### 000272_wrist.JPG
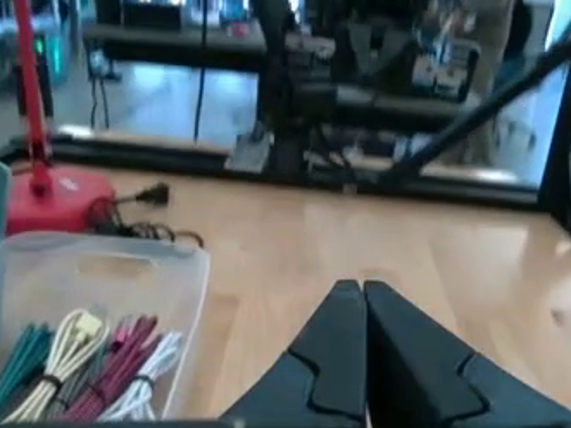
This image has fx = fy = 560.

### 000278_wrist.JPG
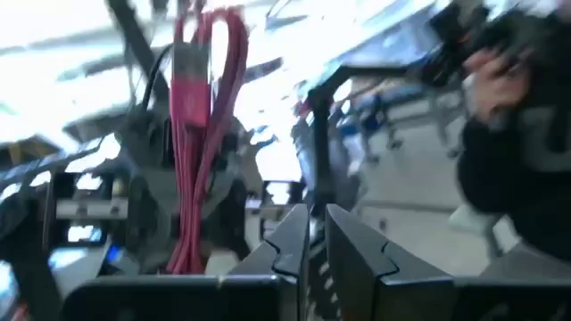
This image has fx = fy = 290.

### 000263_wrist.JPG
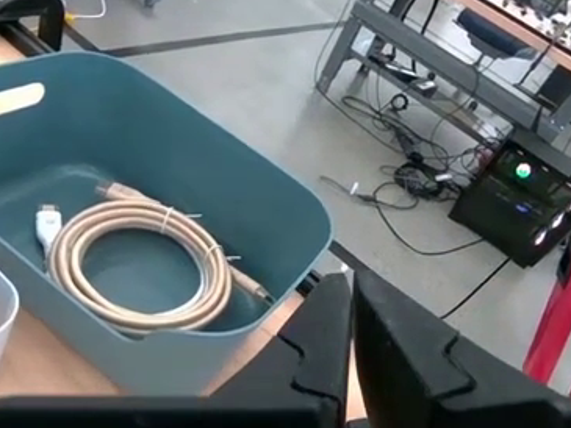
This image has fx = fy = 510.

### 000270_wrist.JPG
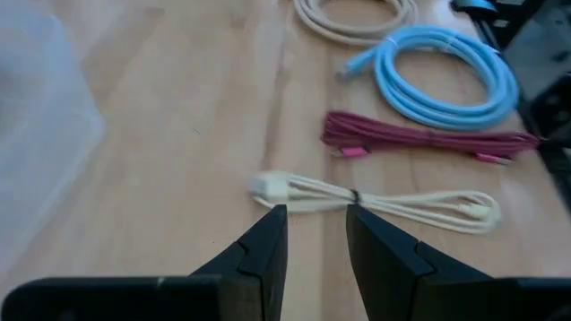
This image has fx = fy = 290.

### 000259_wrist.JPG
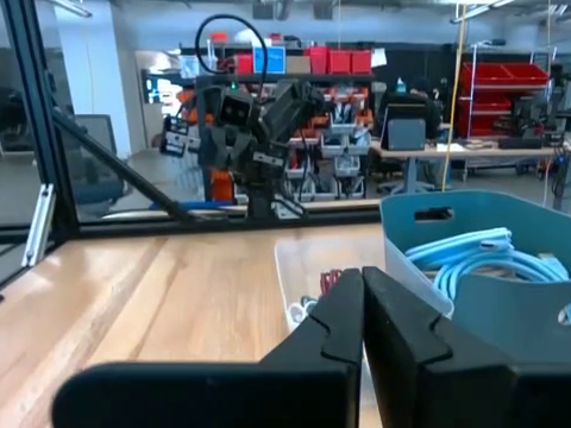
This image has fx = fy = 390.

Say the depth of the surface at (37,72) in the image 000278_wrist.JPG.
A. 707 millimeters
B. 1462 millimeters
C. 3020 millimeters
C. 3020 millimeters
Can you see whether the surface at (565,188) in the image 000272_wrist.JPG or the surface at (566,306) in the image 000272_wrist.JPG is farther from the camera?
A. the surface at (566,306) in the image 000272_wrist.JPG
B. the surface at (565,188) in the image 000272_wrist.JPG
B. the surface at (565,188) in the image 000272_wrist.JPG
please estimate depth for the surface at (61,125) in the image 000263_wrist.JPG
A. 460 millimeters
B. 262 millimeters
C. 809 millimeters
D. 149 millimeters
A. 460 millimeters
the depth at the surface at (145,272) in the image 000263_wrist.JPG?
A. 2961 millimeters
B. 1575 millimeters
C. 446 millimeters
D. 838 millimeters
C. 446 millimeters
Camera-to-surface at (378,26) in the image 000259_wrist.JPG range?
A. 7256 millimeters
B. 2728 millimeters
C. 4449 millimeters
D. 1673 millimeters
C. 4449 millimeters
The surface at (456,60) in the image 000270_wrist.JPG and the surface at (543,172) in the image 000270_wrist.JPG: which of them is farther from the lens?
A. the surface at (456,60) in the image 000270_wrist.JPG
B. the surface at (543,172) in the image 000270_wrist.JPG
A. the surface at (456,60) in the image 000270_wrist.JPG
